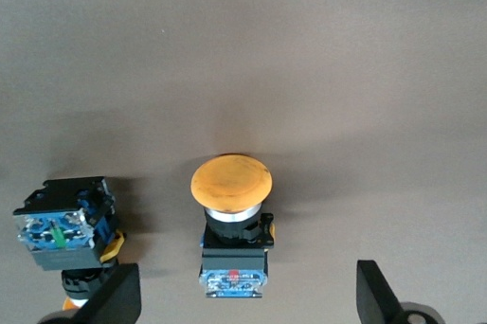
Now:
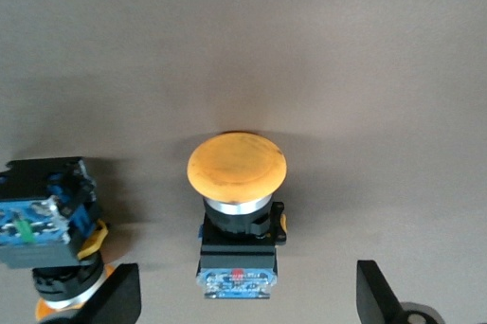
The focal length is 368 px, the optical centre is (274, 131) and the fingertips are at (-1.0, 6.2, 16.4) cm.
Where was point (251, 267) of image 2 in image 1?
[245, 269]
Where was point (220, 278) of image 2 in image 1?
[219, 278]
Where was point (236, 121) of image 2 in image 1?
[232, 145]
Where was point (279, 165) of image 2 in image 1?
[265, 180]
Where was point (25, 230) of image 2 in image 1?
[58, 237]
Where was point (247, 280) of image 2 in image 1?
[242, 281]
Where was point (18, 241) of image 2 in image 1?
[52, 246]
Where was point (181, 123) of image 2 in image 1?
[186, 148]
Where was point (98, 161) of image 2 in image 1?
[117, 180]
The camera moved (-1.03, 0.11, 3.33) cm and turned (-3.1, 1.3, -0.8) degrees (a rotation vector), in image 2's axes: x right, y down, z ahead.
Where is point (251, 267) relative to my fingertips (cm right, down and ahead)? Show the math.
Match in image 1: (245, 269)
Lens distortion: small
Without the rotation = (245, 269) rotated by (3.1, -1.3, 0.8) degrees = (235, 247)
Disparity in y = 247 − 267 = -20 px
Pixels from centre = 247 − 131 = 116 px
Depth = (focal length × move down − pixels from centre × move ahead) ÷ disparity = (368 × 0.11 − 116 × 3.33) ÷ (-20) = (40.48 − 386.28) ÷ (-20) = -345.8 ÷ (-20) = 17.3 cm
Right of the camera = (x − centre x) × depth ÷ focal length = (251 − 274) × 17.3 ÷ 368 = -1.1 cm
Down from the camera = (y − centre y) × depth ÷ focal length = (267 − 131) × 17.3 ÷ 368 = 6.4 cm
From the fingertips = (right, down, depth) − fingertips = (-1.1, 6.4, 17.3) − (-1.0, 6.2, 16.4) = (-0.1, 0.2, 0.9) cm
Between the fingers? maybe
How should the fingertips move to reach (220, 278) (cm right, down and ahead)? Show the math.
Match in image 1: (219, 278)
Lens distortion: small
Without the rotation = (219, 278) rotated by (3.1, -1.3, 0.8) degrees = (210, 255)
Disparity in y = 255 − 278 = -23 px
Pixels from centre = 255 − 131 = 124 px
Depth = (focal length × move down − pixels from centre × move ahead) ÷ disparity = (368 × 0.11 − 124 × 3.33) ÷ (-23) = (40.48 − 412.92) ÷ (-23) = -372.44 ÷ (-23) = 16.2 cm
Right of the camera = (x − centre x) × depth ÷ focal length = (220 − 274) × 16.2 ÷ 368 = -2.4 cm
Down from the camera = (y − centre y) × depth ÷ focal length = (278 − 131) × 16.2 ÷ 368 = 6.5 cm
From the fingertips = (right, down, depth) − fingertips = (-2.4, 6.5, 16.2) − (-1.0, 6.2, 16.4) = (-1.4, 0.3, -0.2) cm
Between the fingers? yes
